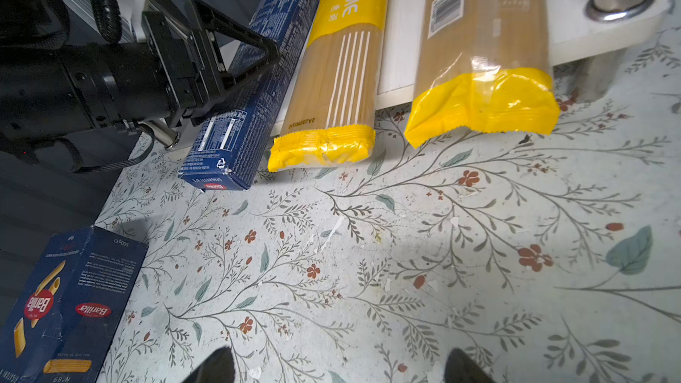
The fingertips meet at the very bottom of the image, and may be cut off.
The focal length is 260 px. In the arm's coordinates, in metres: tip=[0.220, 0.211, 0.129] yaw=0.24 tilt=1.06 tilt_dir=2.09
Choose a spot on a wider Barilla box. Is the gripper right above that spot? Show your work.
Wider Barilla box: at (60, 309)
Going straight down, the gripper lands at: (416, 374)
Offset right in the picture ≈ -0.389 m
Offset up in the picture ≈ 0.058 m
Picture right, in the arm's axes = (cos(yaw), sin(yaw)) = (cos(0.24), sin(0.24)) = (0.971, 0.238)
Picture up, in the arm's axes = (-sin(yaw), cos(yaw)) = (-0.238, 0.971)
Move = offset right · picture right + offset up · picture up = -0.389 · (0.971, 0.238) + 0.058 · (-0.238, 0.971) = (-0.392, -0.036) m
Goal = tip + move = (0.220, 0.211) + (-0.392, -0.036) = (-0.172, 0.175) m
Length of the move = √((-0.392)² + (-0.036)²) = 0.394 m
Lined up (within 0.02 m)? 0.394 ≥ 0.02, so no
